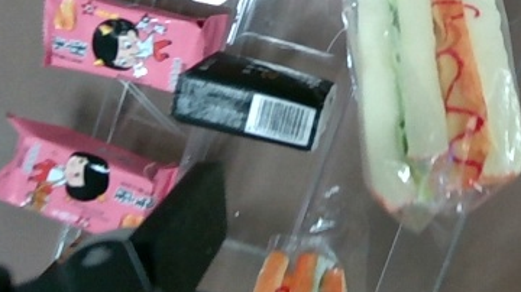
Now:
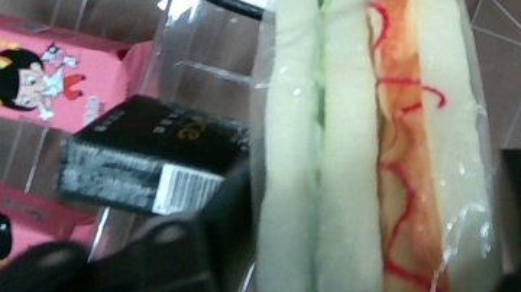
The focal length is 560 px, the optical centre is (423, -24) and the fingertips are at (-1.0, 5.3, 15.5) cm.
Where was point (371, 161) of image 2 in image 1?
[432, 48]
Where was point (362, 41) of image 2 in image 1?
out of view
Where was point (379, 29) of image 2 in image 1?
out of view
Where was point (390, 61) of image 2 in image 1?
out of view
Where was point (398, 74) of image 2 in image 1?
out of view
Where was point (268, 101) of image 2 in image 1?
[359, 15]
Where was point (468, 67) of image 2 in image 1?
out of view
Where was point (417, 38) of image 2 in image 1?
out of view
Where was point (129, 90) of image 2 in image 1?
[206, 52]
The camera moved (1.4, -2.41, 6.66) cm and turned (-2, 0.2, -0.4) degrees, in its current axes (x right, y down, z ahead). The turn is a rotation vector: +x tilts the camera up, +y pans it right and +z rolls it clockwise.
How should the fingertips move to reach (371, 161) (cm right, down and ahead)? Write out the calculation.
Same point in image 1: (432, 48)
Lens distortion: small
Corrected for the turn = (432, 48) rotated by (2, -0.2, 0.4) degrees = (430, 28)
Parallax in y = 28 − 161 = -133 px
Pixels from centre = 28 − (-24) = 52 px
Depth = (focal length × move down − pixels from centre × move ahead) ÷ parallax = (560 × (-2.41) − 52 × 6.66) ÷ (-133) = (-1349.6 − 346.32) ÷ (-133) = -1695.92 ÷ (-133) = 12.8 cm
Right of the camera = (x − centre x) × depth ÷ focal length = (371 − 423) × 12.8 ÷ 560 = -1.2 cm
Down from the camera = (y − centre y) × depth ÷ focal length = (161 − (-24)) × 12.8 ÷ 560 = 4.2 cm
From the fingertips = (right, down, depth) − fingertips = (-1.2, 4.2, 12.8) − (-1.0, 5.3, 15.5) = (-0.2, -1.1, -2.7) cm
Between the fingers? maybe
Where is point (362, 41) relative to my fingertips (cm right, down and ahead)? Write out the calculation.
Same point in image 1: out of view, so can't triangulate
Depth by eye ≈ 14.6 cm
Right of the camera = (x − centre x) × depth ÷ focal length = (362 − 423) × 14.6 ÷ 560 = -1.6 cm
Down from the camera = (y − centre y) × depth ÷ focal length = (41 − (-24)) × 14.6 ÷ 560 = 1.7 cm
From the fingertips = (right, down, depth) − fingertips = (-1.6, 1.7, 14.6) − (-1.0, 5.3, 15.5) = (-0.6, -3.6, -0.9) cm
Between the fingers? no
